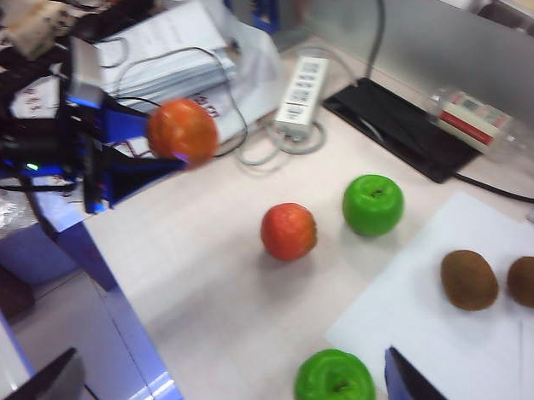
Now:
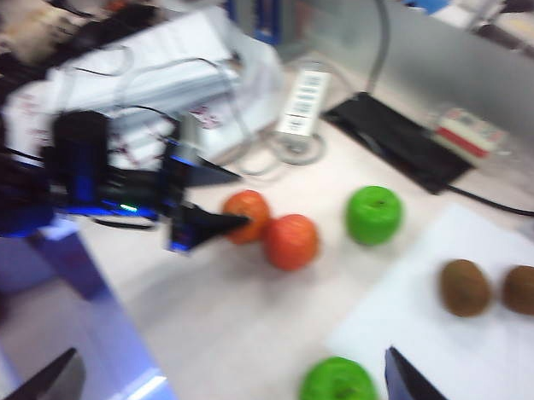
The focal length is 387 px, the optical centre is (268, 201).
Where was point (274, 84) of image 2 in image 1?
[272, 71]
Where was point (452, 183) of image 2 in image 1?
[457, 171]
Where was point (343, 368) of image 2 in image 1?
[339, 360]
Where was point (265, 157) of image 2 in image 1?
[264, 147]
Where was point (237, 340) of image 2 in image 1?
[235, 334]
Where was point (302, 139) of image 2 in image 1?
[302, 128]
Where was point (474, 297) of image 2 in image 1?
[479, 289]
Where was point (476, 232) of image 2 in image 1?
[481, 220]
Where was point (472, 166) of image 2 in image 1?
[479, 153]
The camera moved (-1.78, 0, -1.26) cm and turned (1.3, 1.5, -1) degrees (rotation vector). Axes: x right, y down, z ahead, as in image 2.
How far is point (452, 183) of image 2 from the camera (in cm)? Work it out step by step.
Match in image 1: (457, 171)
Lens distortion: small
Corrected for the turn = (457, 171) rotated by (-1.3, -1.5, 1) degrees = (445, 183)
Shift in x = 445 - 452 = -7 px, too small to triangulate
Depth by eye ≈ 61.0 cm
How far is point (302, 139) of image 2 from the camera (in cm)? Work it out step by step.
Match in image 1: (302, 128)
Lens distortion: small
Corrected for the turn = (302, 128) rotated by (-1.3, -1.5, 1) degrees = (293, 138)
Shift in x = 293 - 302 = -9 px, too small to triangulate
Depth by eye ≈ 64.6 cm
